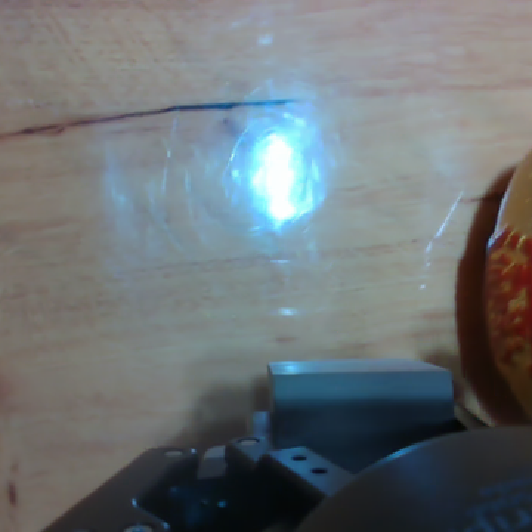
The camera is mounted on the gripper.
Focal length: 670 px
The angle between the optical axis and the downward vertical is 2°.
